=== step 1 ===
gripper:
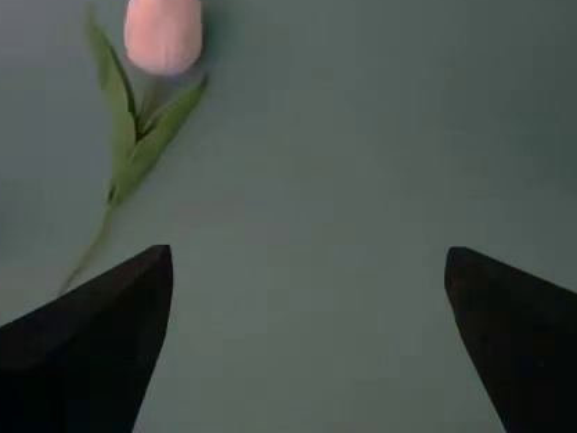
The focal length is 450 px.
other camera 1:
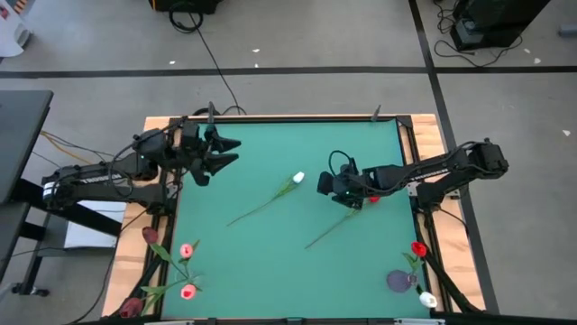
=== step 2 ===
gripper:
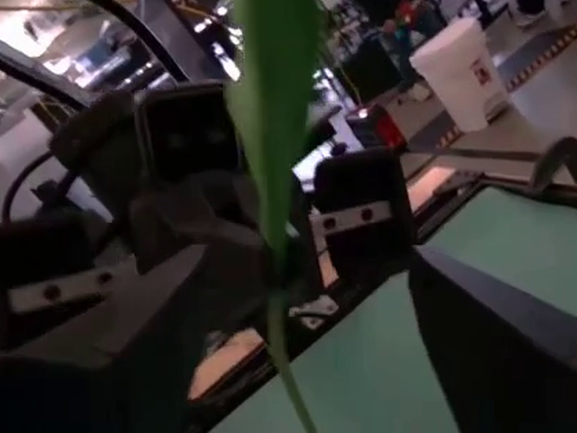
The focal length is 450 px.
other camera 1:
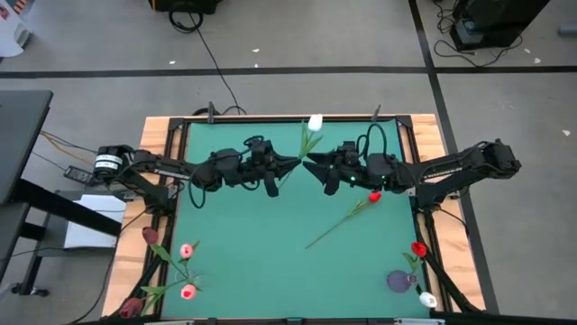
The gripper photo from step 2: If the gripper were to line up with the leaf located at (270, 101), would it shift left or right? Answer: left
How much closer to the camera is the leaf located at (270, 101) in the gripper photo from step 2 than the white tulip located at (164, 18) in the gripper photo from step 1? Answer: 3.6 in
